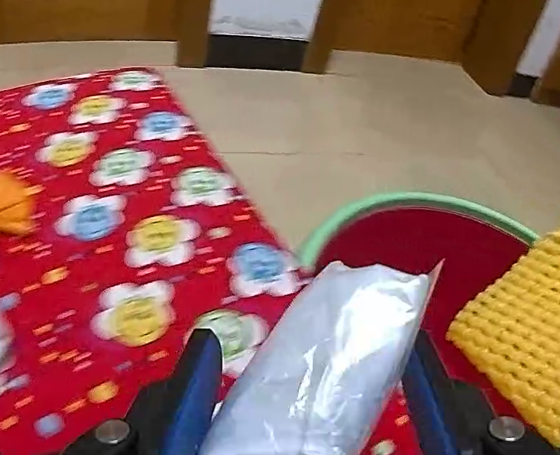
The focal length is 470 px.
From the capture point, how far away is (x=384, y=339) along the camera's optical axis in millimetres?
95

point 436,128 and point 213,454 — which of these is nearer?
point 213,454

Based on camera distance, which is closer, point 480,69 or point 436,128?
point 436,128

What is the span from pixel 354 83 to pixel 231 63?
45.7 centimetres

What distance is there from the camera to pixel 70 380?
0.192 metres

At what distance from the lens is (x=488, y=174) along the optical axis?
4.726 ft

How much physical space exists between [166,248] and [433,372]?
187mm

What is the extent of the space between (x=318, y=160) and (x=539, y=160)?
92.6 cm

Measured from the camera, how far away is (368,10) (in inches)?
69.00

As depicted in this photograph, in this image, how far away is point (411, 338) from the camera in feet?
0.323

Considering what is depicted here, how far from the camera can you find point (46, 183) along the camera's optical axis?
0.901 ft

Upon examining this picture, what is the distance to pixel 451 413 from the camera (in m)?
0.081

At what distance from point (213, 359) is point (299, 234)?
38.94 inches

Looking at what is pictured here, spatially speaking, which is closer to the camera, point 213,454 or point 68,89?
point 213,454

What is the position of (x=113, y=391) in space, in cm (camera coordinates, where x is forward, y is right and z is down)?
(19.2, -7.5, 7.3)

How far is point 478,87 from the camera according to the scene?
6.329 feet

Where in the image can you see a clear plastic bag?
(322, 388)

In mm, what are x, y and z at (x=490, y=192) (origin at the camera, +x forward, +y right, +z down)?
(1366, 658, -110)
